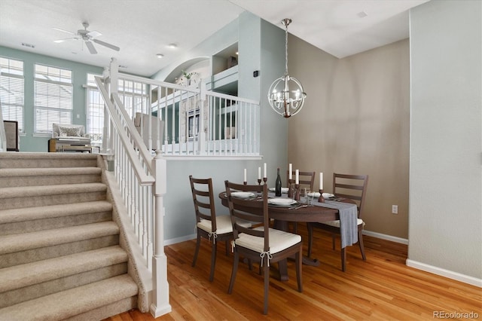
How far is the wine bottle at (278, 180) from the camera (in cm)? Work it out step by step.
Edges: (278, 168), (278, 196)
True size ≈ 32.7 cm
Apparent size = 196 − 168 = 28 px
Focal length ≈ 250 px
Distance from the camera = focal length × true size ÷ apparent size = 250 × 32.7 ÷ 28 = 292.0 cm
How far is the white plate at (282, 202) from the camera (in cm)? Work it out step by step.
Edges: (267, 200), (296, 203)
True size ≈ 27.2 cm
Apparent size = √((296 − 267)² + (203 − 200)²) = 29 px
Distance from the camera = focal length × true size ÷ apparent size = 250 × 27.2 ÷ 29 = 234.5 cm
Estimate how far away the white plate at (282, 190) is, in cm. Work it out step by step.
Edges: (268, 189), (288, 190)
True size ≈ 24.3 cm
Apparent size = √((288 − 268)² + (190 − 189)²) = 20 px
Distance from the camera = focal length × true size ÷ apparent size = 250 × 24.3 ÷ 20 = 303.8 cm
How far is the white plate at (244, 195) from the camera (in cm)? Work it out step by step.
Edges: (230, 194), (255, 195)
True size ≈ 27.6 cm
Apparent size = √((255 − 230)² + (195 − 194)²) = 25 px
Distance from the camera = focal length × true size ÷ apparent size = 250 × 27.6 ÷ 25 = 276.0 cm
